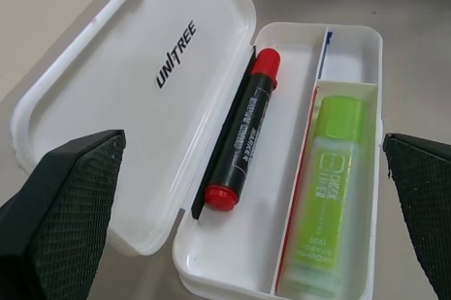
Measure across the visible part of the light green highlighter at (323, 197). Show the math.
Real span ≈ 2.1 cm
Endpoints: (298, 193), (344, 202)
Span in the image = sqrt((344 - 298)^2 + (202 - 193)^2) = 47 px
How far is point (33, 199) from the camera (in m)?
0.065
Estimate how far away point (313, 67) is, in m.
0.259
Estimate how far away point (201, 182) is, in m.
0.189
